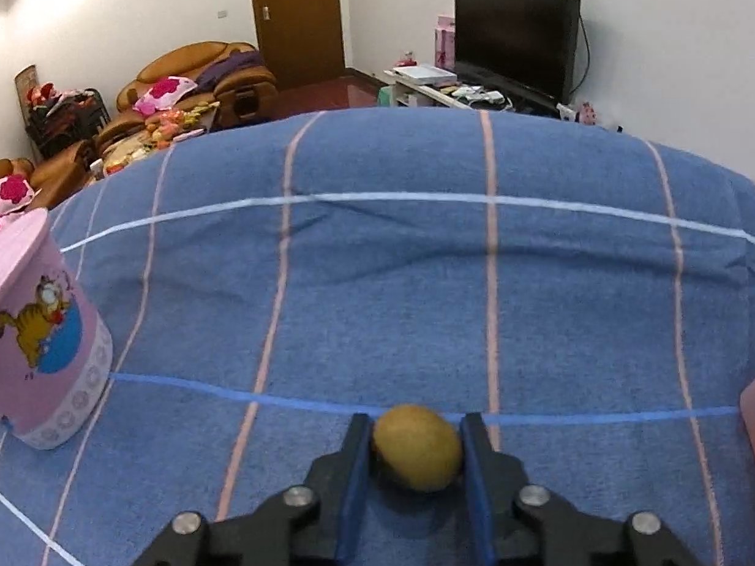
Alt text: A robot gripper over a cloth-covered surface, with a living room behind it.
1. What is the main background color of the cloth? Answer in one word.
Blue
2. Tell me the distance from the viewpoint to the small yellow-brown kiwi near <419, 455>. Use metres.
0.10
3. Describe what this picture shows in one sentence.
A gripper holds a small, rounded yellow-brown object above a blue cloth with orange and white stripes, with a pink cartoon-decorated cup to the left and a living room with brown leather seating and a TV in the background.
4. Any idea how wide the small yellow-brown kiwi near <419, 455> is, in metres?
0.02
